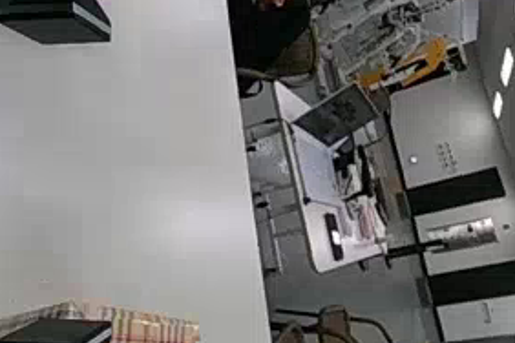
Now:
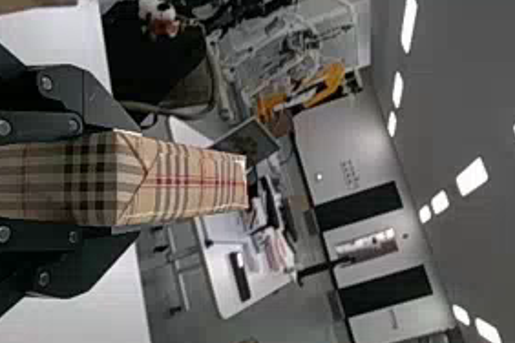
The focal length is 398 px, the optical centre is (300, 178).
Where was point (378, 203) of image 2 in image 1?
[477, 189]
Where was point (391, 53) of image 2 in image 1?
[501, 28]
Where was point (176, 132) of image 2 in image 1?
[280, 96]
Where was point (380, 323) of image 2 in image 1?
[472, 316]
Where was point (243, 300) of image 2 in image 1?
[337, 259]
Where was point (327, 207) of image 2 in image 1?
[421, 190]
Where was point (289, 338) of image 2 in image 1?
[375, 314]
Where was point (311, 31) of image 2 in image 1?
[413, 4]
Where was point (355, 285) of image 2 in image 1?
[446, 273]
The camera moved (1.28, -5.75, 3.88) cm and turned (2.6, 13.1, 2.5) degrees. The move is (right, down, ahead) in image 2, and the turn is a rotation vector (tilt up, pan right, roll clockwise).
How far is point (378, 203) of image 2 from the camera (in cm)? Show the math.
Match in image 1: (477, 189)
Lens distortion: small
With the camera's turn undone = (477, 189) rotated by (-2.6, -13.1, -2.5) degrees = (377, 200)
Parallax in y = 200 - 203 = -3 px, too small to triangulate
Depth by eye ≈ 985.4 cm
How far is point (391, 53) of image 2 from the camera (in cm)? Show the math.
Match in image 1: (501, 28)
Lens distortion: small
With the camera's turn undone = (501, 28) rotated by (-2.6, -13.1, -2.5) degrees = (389, 53)
Parallax in x = 389 - 391 = -2 px, too small to triangulate
Depth by eye ≈ 726.2 cm
